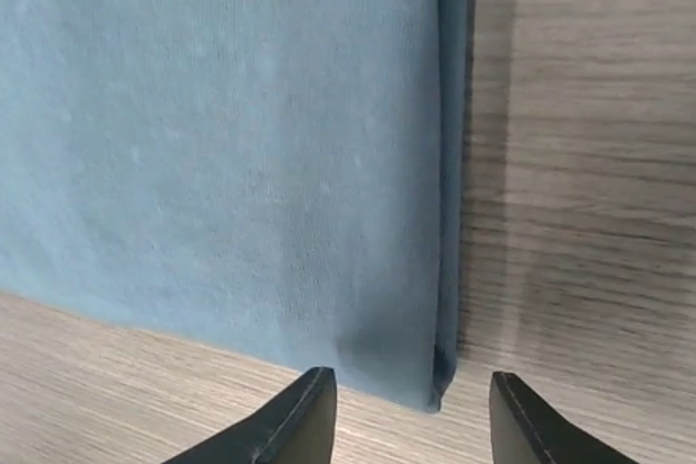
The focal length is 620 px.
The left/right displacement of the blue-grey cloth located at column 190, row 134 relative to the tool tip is 6.1 cm left.
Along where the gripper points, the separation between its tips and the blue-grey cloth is 6.3 cm.
